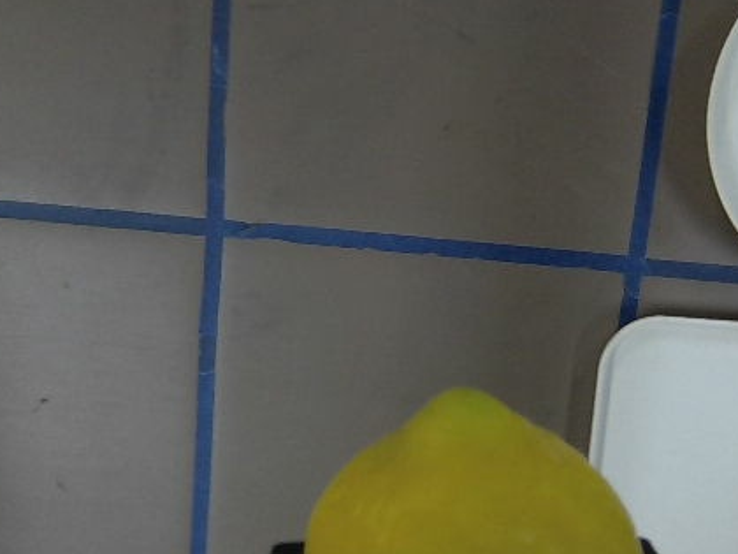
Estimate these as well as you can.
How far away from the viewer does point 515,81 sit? 43.9 centimetres.
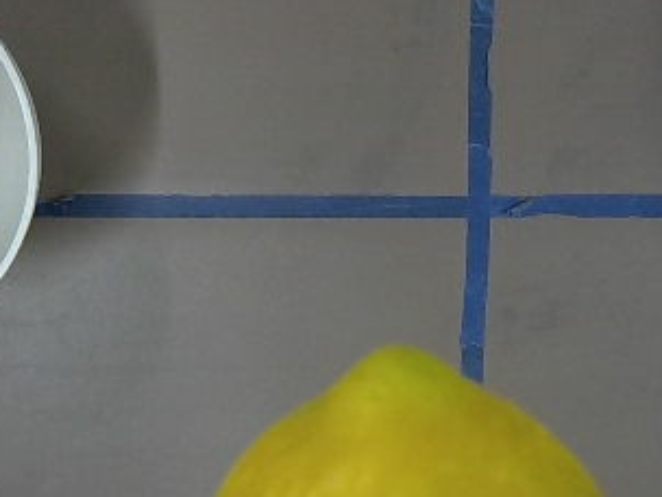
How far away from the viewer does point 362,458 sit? 14.4 centimetres.
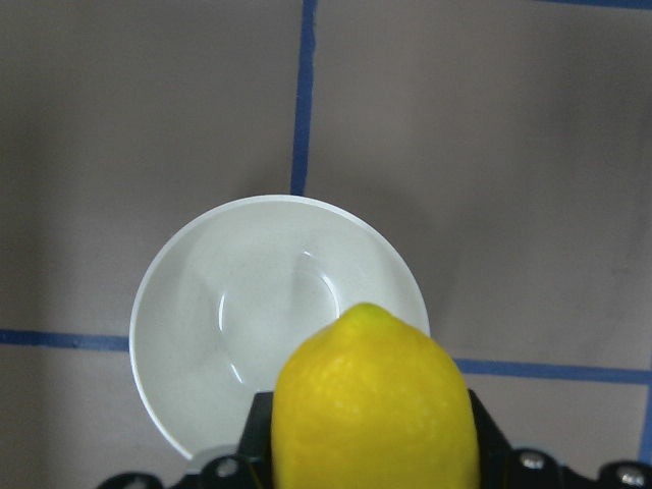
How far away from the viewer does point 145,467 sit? 31.9 centimetres.
